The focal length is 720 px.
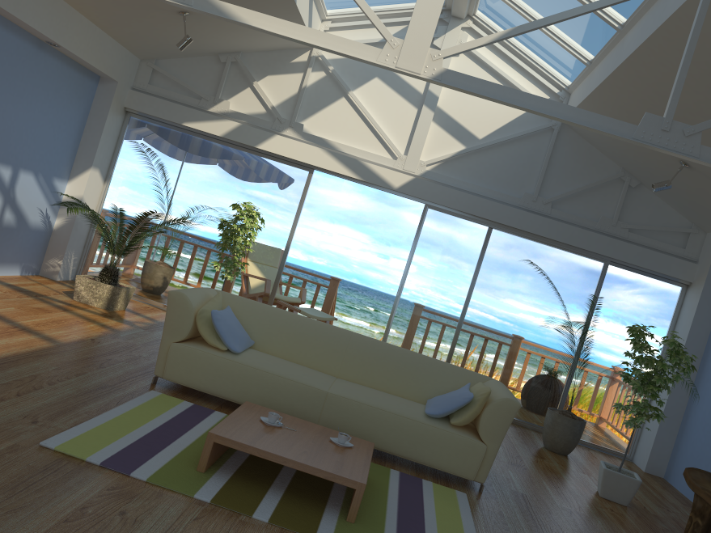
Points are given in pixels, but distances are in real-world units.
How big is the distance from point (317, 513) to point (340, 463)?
0.30 metres

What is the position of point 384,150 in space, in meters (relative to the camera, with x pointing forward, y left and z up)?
(7.81, -0.32, 1.27)

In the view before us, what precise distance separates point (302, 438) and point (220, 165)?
475cm

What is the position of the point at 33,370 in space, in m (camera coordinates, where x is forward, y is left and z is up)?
(4.32, 1.92, -0.62)

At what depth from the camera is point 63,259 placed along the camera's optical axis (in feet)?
25.2

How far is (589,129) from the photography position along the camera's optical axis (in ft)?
12.2

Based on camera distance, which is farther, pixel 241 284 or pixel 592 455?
pixel 241 284

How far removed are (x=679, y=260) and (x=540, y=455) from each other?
270 centimetres

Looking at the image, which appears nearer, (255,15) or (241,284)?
(255,15)

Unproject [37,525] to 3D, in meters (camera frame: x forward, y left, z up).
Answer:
(2.55, 1.11, -0.91)

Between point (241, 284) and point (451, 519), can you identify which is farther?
point (241, 284)

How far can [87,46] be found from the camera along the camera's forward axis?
6.82m

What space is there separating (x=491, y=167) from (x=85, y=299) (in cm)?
435

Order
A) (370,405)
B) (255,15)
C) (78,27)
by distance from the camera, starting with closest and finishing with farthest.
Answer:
(255,15), (370,405), (78,27)

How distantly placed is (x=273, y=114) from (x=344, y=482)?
5.30 metres

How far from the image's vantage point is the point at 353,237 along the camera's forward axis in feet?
47.2

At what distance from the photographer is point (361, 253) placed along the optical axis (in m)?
14.4

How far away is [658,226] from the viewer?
24.7 feet

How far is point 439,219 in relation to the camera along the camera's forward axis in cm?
773

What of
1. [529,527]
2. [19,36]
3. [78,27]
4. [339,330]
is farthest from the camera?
[78,27]

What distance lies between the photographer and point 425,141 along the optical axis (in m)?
7.77

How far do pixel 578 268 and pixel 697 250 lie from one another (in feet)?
4.10

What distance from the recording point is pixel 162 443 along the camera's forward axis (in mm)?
3714
